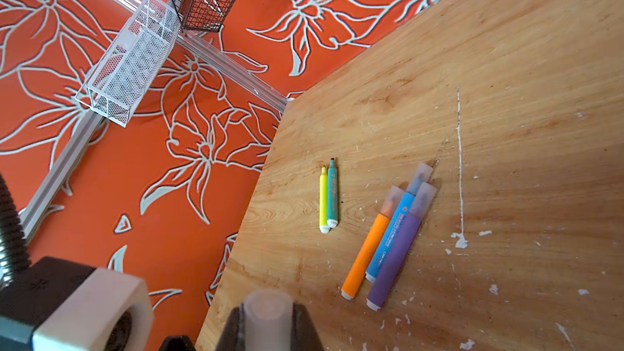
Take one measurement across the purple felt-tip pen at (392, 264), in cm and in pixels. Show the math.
Real span ~ 13.3 cm
Edges: (372, 309), (429, 184)
Span in the image = sqrt((429 - 372)**2 + (309 - 184)**2) = 137 px
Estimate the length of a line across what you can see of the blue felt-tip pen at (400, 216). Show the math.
Real span ~ 13.3 cm
Edges: (368, 279), (427, 164)
Span in the image = sqrt((427 - 368)**2 + (279 - 164)**2) = 129 px
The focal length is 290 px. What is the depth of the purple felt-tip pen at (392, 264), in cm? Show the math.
Depth = focal length * real span / span in the image = 290 * 13.3 / 137 = 28.2 cm
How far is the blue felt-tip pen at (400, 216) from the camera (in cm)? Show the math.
Depth = focal length * real span / span in the image = 290 * 13.3 / 129 = 29.9 cm
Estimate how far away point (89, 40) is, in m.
0.721
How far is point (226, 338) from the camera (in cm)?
7.7
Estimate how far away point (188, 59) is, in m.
0.829
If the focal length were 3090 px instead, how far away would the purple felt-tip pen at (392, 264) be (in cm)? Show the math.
Depth = focal length * real span / span in the image = 3090 * 13.3 / 137 = 300.0 cm
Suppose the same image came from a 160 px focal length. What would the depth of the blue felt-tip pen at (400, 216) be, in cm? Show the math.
Depth = focal length * real span / span in the image = 160 * 13.3 / 129 = 16.5 cm
